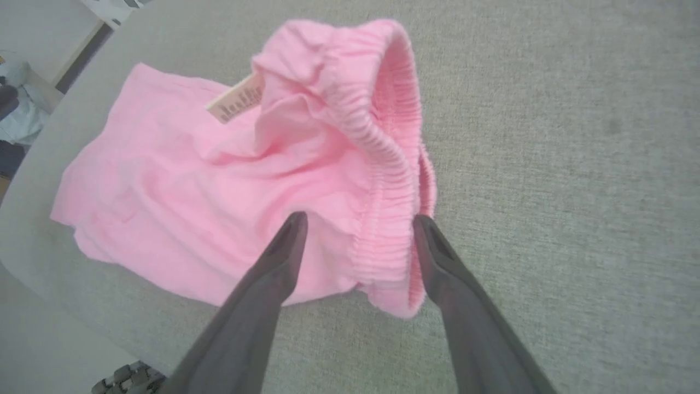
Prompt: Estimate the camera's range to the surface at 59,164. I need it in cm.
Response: 29.4

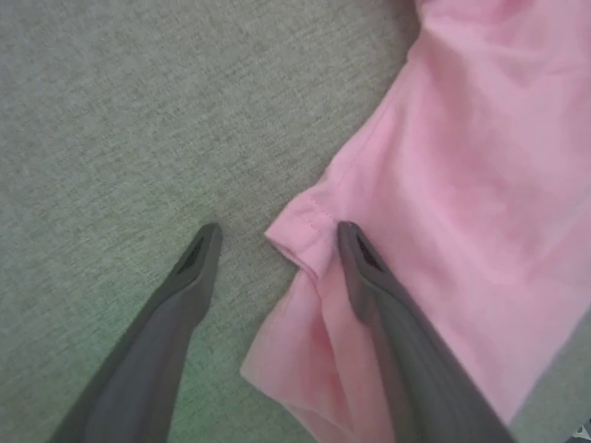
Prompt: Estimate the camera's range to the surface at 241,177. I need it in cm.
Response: 10.6

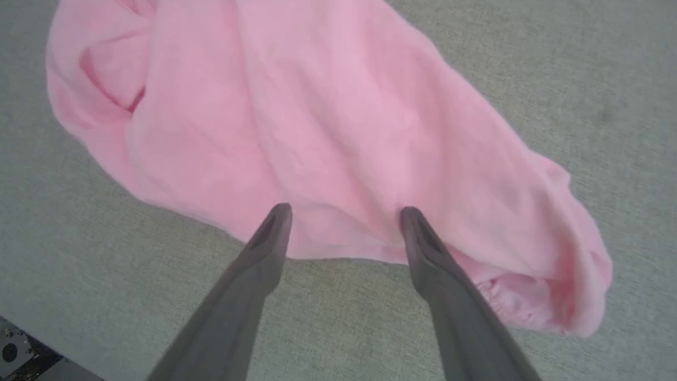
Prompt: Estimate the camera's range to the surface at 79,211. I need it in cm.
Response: 16.9

